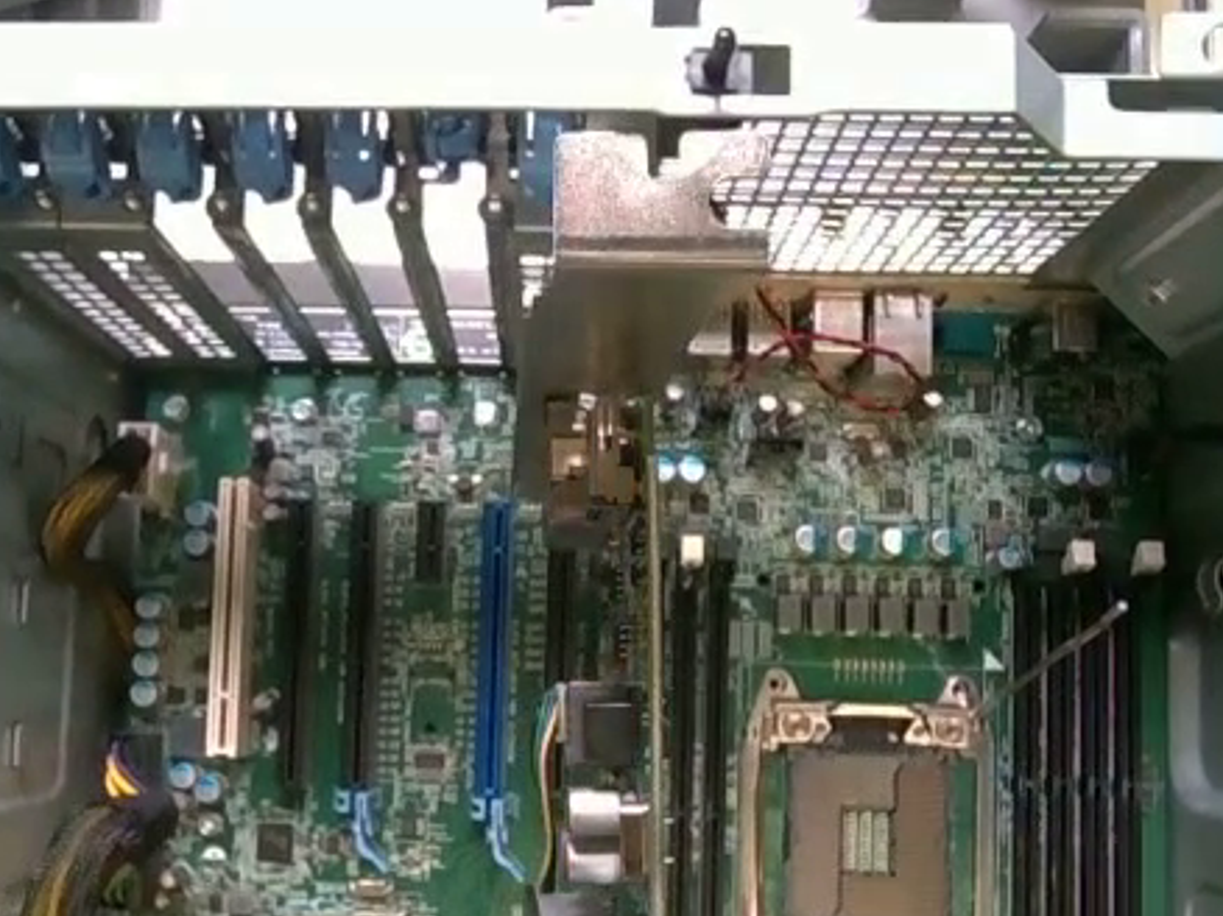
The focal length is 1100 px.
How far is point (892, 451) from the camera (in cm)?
34.3
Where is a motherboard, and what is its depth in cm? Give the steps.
Pixel: (903, 685)
Edge pixels: (141, 763), (1163, 755)
Size in pixels = √((1163 − 141)² + (763 − 755)²) = 1022 px
True size ≈ 31.1 cm
Distance from the camera = focal length × true size / size in pixels = 1100 × 31.1 / 1022 = 33.5 cm
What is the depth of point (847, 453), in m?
0.34
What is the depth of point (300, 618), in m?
0.35
